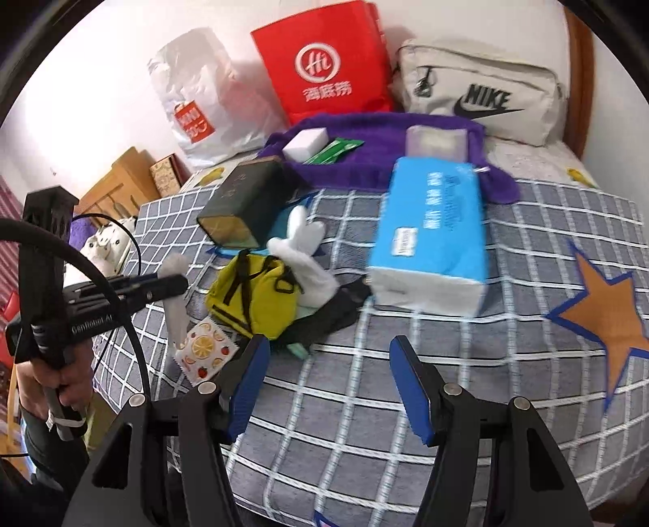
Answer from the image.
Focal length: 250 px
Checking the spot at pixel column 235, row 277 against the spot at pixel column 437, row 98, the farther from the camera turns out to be the spot at pixel column 437, row 98.
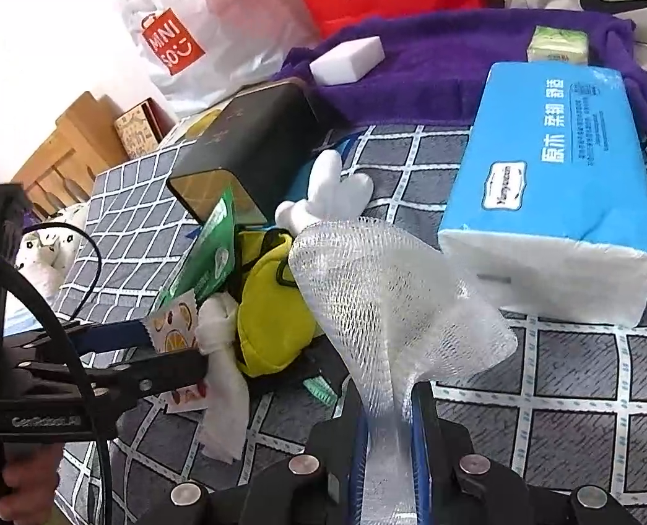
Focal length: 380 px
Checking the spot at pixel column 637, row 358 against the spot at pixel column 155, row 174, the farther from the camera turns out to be the spot at pixel column 155, row 174.
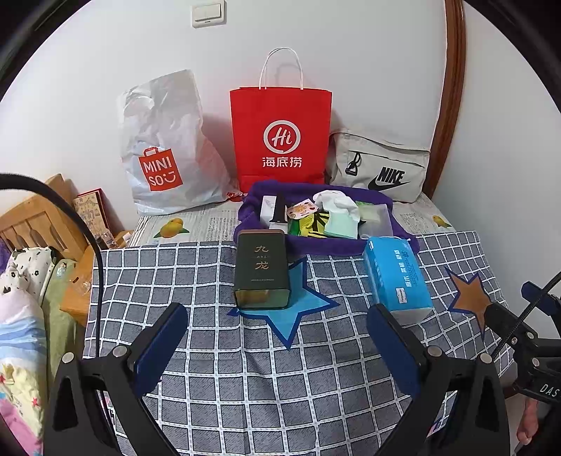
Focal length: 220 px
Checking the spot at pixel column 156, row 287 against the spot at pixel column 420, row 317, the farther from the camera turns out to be the spot at pixel column 156, row 287.
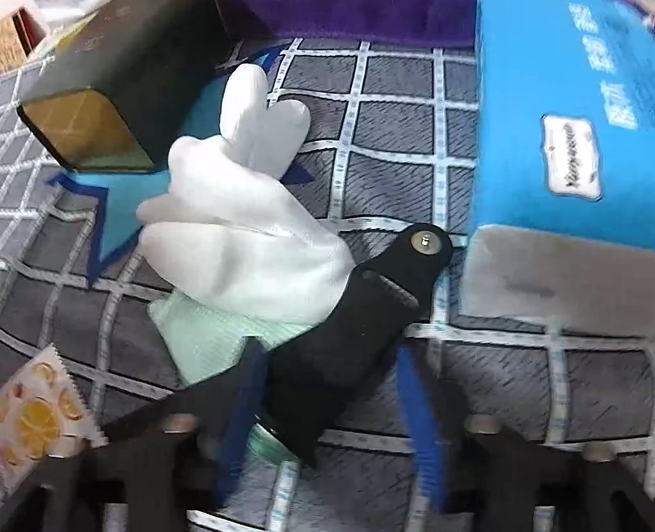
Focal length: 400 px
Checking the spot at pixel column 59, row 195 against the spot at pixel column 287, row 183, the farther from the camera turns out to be the spot at pixel column 59, row 195.
